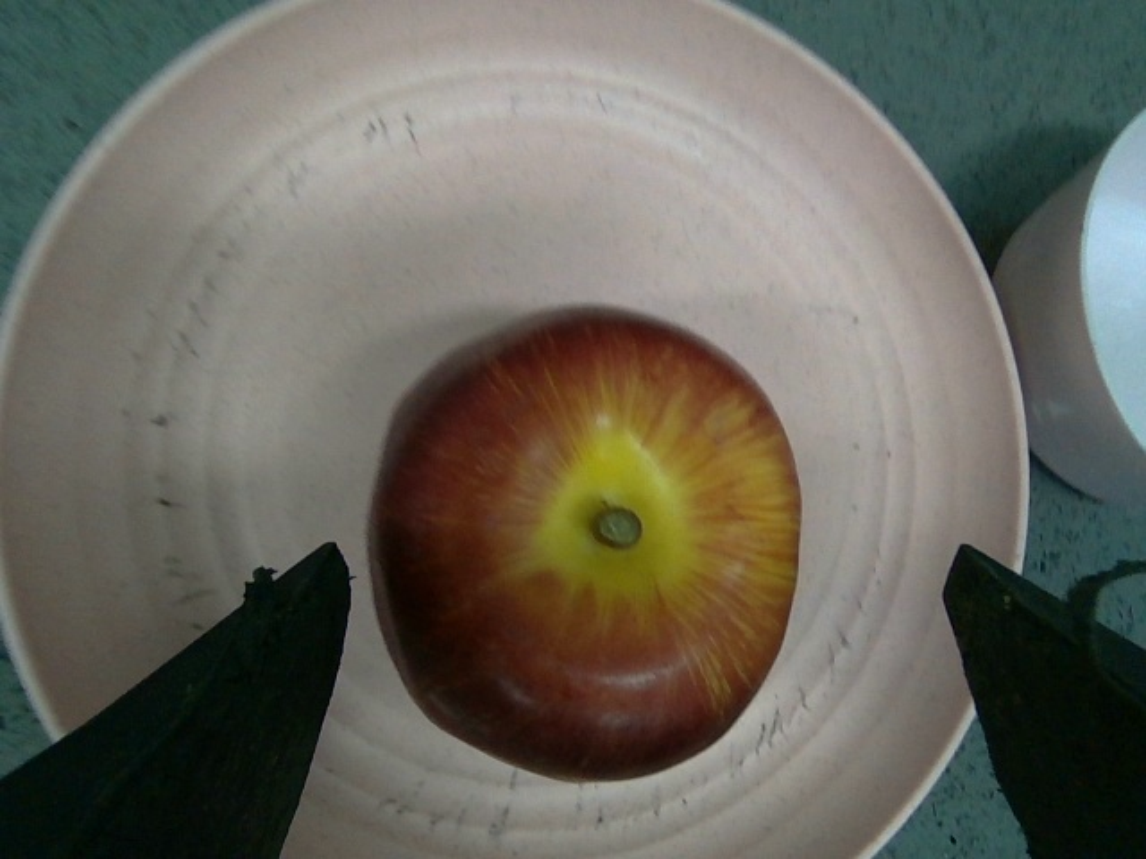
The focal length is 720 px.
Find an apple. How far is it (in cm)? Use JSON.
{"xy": [586, 505], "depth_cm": 10.4}
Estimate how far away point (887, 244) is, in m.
0.19
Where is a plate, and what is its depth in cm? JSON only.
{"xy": [355, 183], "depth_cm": 17.2}
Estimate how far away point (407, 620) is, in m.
0.10
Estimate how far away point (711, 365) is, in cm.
11.3
